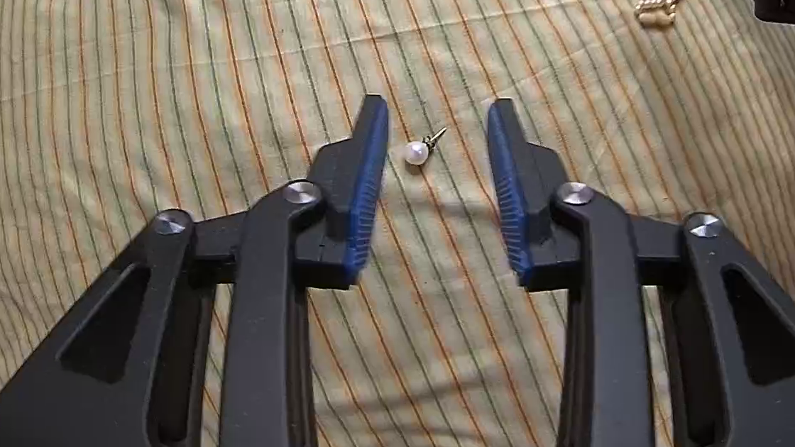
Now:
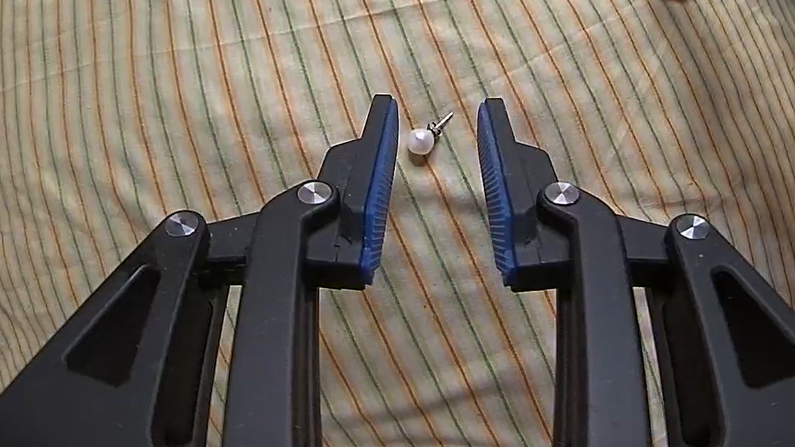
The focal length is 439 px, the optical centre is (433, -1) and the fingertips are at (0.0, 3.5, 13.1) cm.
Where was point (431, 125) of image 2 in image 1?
[425, 138]
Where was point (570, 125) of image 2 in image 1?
[553, 141]
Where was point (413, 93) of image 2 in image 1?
[410, 109]
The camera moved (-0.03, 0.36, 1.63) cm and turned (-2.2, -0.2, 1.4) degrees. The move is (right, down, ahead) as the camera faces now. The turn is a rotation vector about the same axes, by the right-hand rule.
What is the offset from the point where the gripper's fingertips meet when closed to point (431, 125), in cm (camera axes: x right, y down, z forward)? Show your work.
In image 1: (425, 138)
Lens distortion: small
Corrected for the turn = (425, 138) rotated by (2.2, 0.2, -1.4) degrees = (430, 120)
Parallax in y = 120 - 125 = -5 px, too small to triangulate
Depth ≈ 14.0 cm
Right of the camera = (x - centre x) * depth / focal length = (431 - 433) * 14.0 / 439 = -0.1 cm
Down from the camera = (y - centre y) * depth / focal length = (125 - (-1)) * 14.0 / 439 = 4.0 cm
Offset = (right, down, depth) - fingertips = (-0.1, 4.0, 14.0) - (0.0, 3.5, 13.1) = (-0.1, 0.5, 0.9) cm
Would the fingertips close on that exact spot? maybe
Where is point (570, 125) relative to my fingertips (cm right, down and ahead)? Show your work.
In image 1: (553, 141)
Lens distortion: small
Corrected for the turn = (553, 141) rotated by (2.2, 0.2, -1.4) degrees = (556, 120)
Parallax in x = 556 - 570 = -14 px
Pixels from centre = 556 - 433 = 123 px
Depth = (focal length * move right - pixels from centre * move ahead) / parallax = (439 * (-0.03) - 123 * 1.63) / (-14) = (-13.17 - 200.49) / (-14) = -213.66 / (-14) = 15.3 cm
Right of the camera ≈ 5.1 cm
Down from the camera ≈ 4.7 cm
Offset = (right, down, depth) - fingertips = (5.1, 4.7, 15.3) - (0.0, 3.5, 13.1) = (5.1, 1.2, 2.2) cm
Would the fingertips close on that exact spot? no
